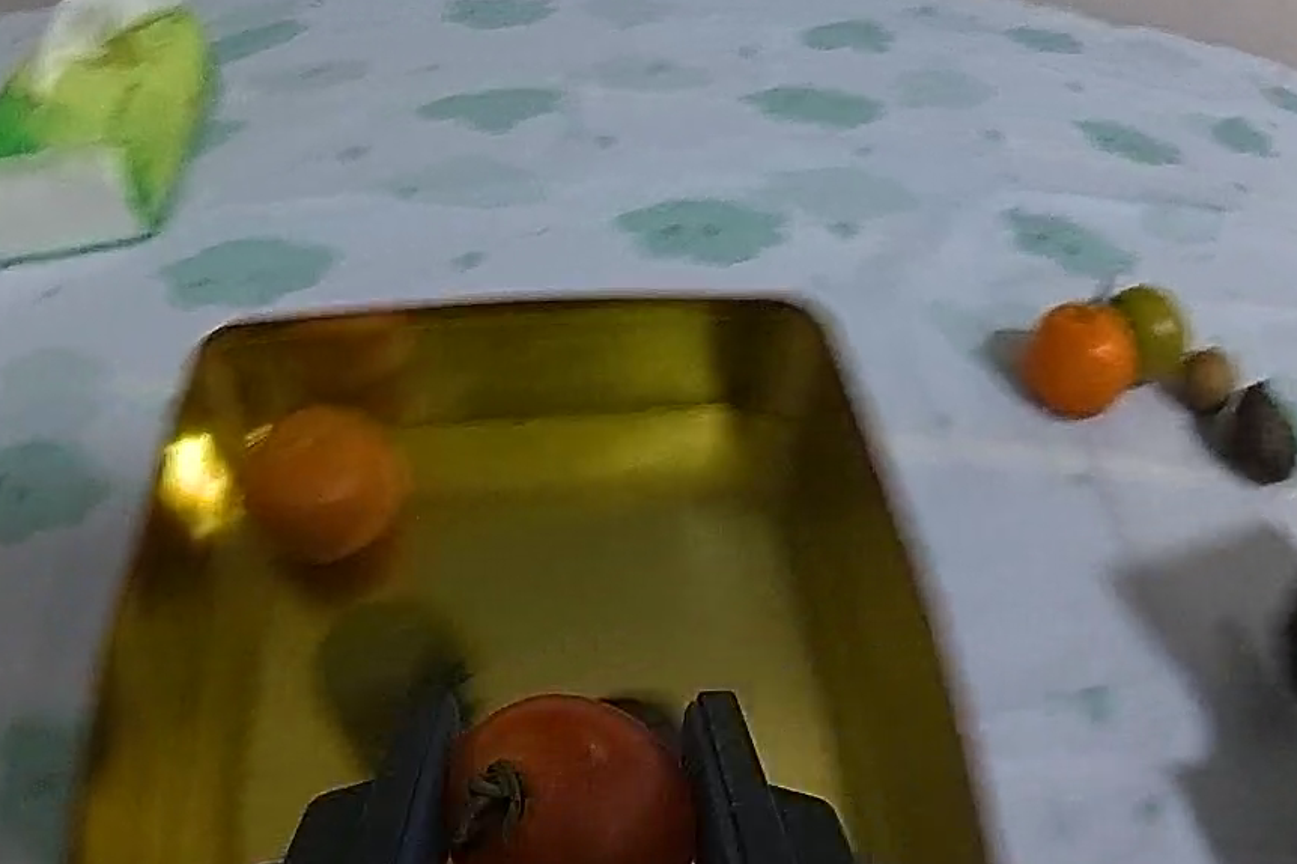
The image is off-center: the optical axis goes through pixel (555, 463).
Question: Roughly where is the tissue pack relative to the camera, in inches? Use x right, y down, z forward for the axes and give x, y, z.
Answer: (-7.6, -5.3, 12.6)

